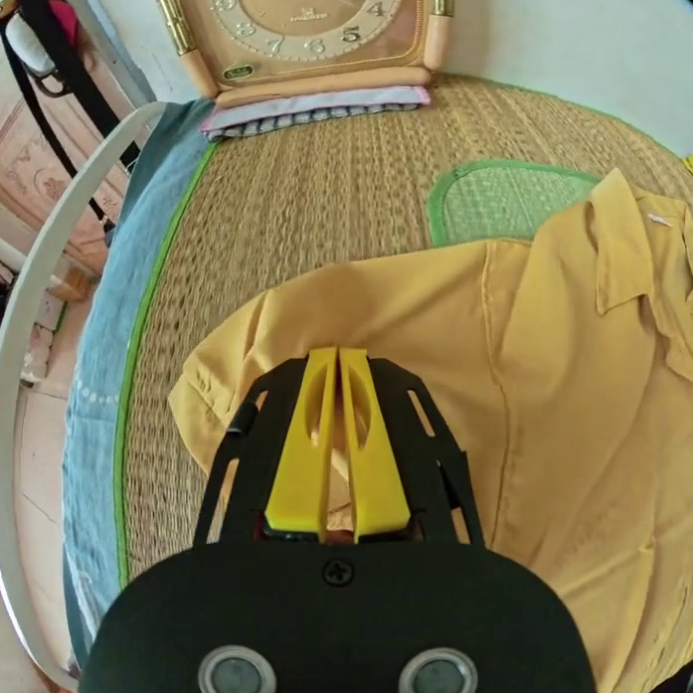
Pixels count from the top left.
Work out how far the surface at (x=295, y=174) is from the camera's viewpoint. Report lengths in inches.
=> Roughly 12.1 in from the viewpoint.
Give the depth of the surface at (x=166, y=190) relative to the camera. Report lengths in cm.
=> Approximately 33.4 cm.
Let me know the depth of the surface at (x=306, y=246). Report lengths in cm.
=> Estimated at 27.1 cm.
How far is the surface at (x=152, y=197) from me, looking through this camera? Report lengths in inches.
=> 13.2 in, roughly.
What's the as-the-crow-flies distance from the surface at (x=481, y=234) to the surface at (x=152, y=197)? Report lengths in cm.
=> It's about 45.9 cm.
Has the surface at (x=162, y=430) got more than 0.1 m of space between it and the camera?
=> Yes
